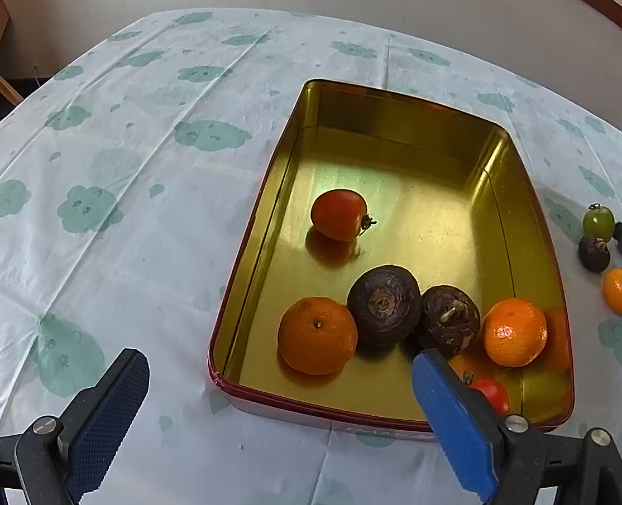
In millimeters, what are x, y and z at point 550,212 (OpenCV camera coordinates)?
(222, -37, 260)

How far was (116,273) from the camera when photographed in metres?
0.18

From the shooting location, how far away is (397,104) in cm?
24.8

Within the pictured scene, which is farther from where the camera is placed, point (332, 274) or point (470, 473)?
point (332, 274)

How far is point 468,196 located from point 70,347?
0.973 feet

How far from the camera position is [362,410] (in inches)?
6.15

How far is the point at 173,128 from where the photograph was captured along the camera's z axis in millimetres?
270

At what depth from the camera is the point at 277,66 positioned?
352 millimetres

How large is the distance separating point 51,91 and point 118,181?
0.26 metres

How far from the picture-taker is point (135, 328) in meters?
0.17

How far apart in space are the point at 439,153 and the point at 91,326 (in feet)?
0.95

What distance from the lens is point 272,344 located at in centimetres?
17.1

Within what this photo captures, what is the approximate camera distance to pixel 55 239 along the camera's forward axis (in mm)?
193

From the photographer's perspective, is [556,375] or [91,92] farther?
[91,92]

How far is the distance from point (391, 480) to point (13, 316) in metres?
0.24

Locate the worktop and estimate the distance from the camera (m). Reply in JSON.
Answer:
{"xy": [115, 190], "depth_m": 0.223}

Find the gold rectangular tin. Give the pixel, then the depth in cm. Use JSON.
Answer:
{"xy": [400, 140], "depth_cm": 27.4}

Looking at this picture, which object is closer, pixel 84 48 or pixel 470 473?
pixel 470 473

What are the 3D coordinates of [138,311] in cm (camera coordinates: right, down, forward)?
(-9.6, 3.3, 17.3)
